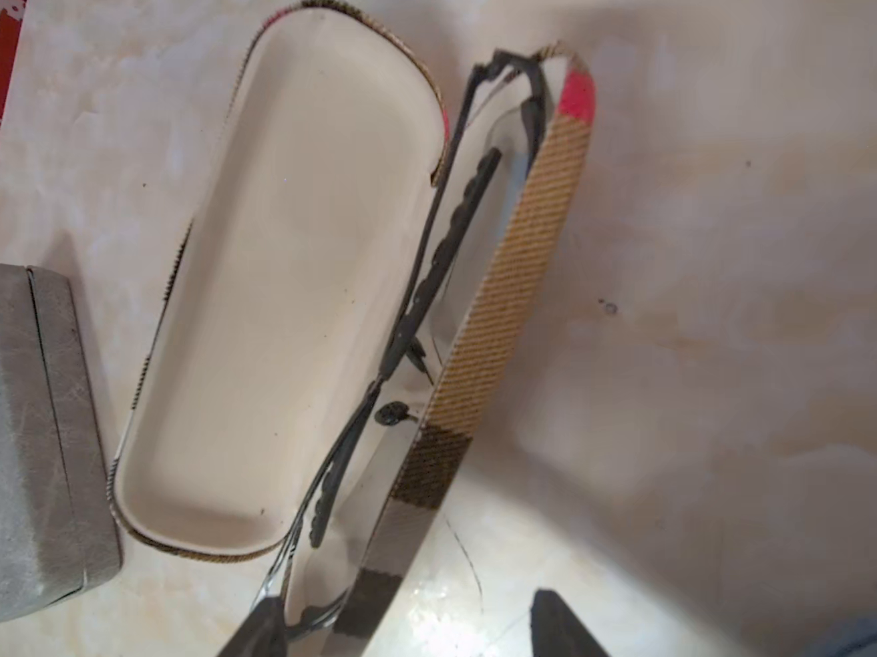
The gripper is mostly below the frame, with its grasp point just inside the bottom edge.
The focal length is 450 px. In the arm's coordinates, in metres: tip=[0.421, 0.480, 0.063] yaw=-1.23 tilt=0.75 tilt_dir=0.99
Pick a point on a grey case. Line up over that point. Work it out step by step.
Grey case: pixel (45, 534)
Spot straight below the gripper: (476, 576)
Offset right in the picture ≈ -0.191 m
Offset up in the picture ≈ -0.003 m
Picture right, in the arm's axes = (cos(yaw), sin(yaw)) = (cos(-1.23), sin(-1.23)) = (0.334, -0.942)
Picture up, in the arm's axes = (-sin(yaw), cos(yaw)) = (0.942, 0.334)
Move = offset right * picture right + offset up * picture up = -0.191 * (0.334, -0.942) + (-0.003) * (0.942, 0.334) = (-0.067, 0.179) m
New position = tip + move = (0.421, 0.480) + (-0.067, 0.179) = (0.354, 0.659) m
Distance to move = sqrt((-0.067)^2 + 0.179^2) = 0.191 m
Lined up before the move (within 0.02 m)? 0.191 >= 0.02, so no
